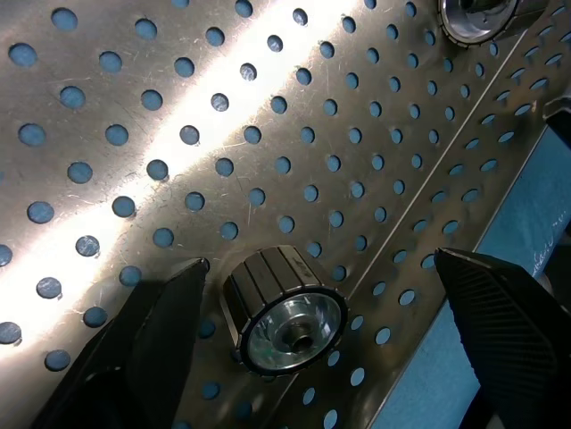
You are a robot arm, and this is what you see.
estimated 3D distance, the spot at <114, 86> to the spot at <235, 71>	3.7 centimetres
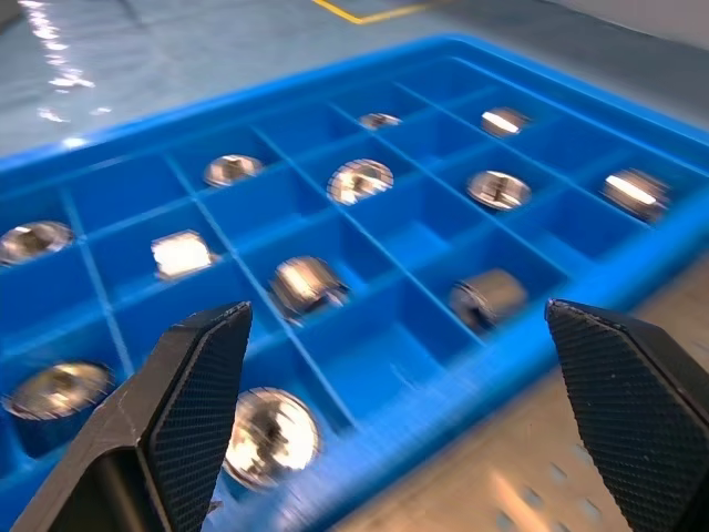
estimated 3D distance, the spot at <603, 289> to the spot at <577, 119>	14.7 centimetres
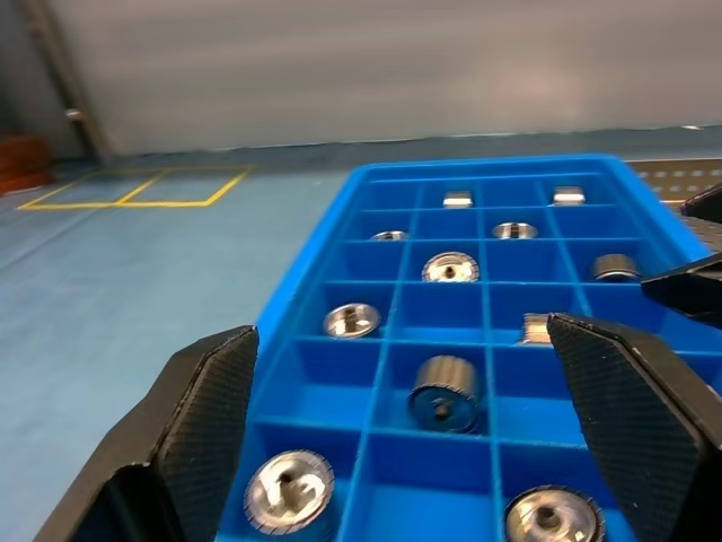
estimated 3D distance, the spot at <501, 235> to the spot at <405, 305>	9.8 centimetres
